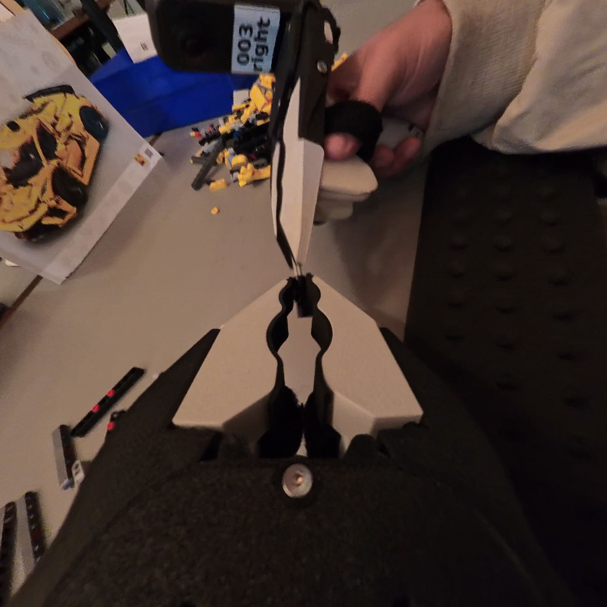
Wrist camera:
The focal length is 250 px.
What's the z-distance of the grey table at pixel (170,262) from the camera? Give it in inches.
About 11.4 in from the camera.

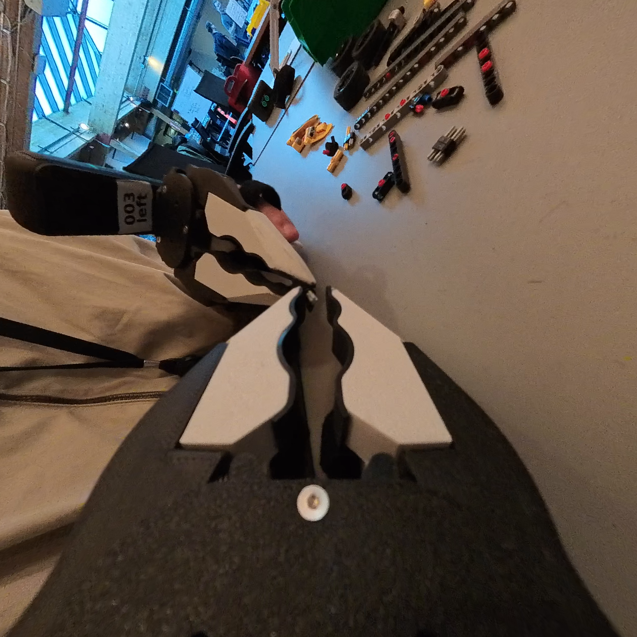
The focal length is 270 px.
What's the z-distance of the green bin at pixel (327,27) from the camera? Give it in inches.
About 14.9 in from the camera.

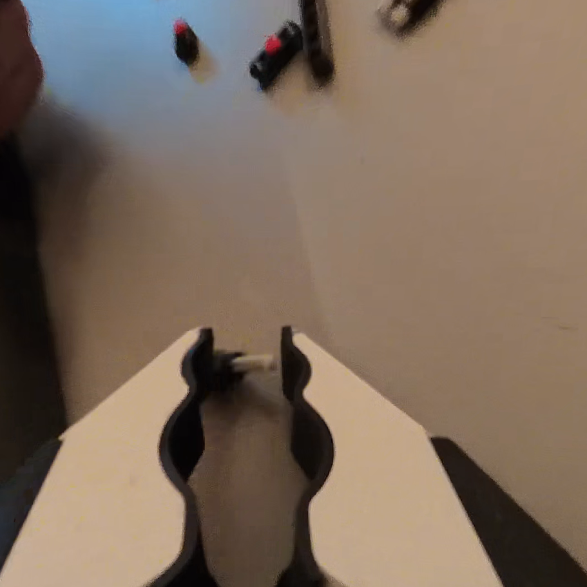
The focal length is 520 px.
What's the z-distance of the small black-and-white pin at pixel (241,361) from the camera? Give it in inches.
About 6.3 in from the camera.

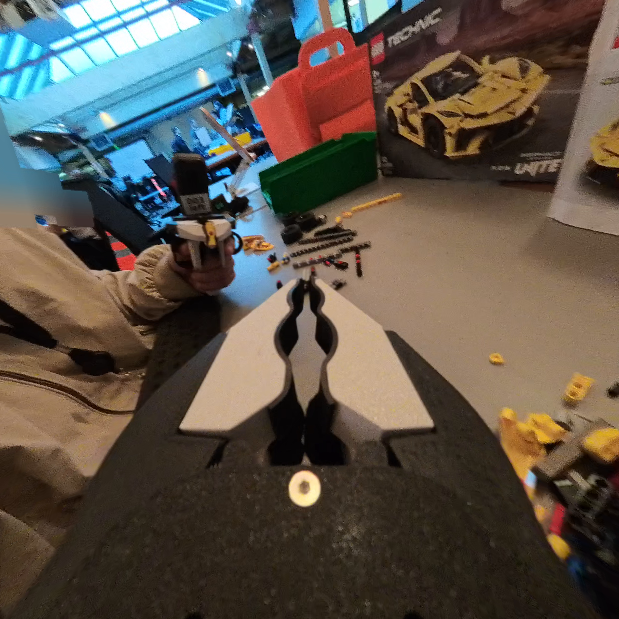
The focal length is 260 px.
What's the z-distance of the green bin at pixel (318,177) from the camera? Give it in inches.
About 24.3 in from the camera.

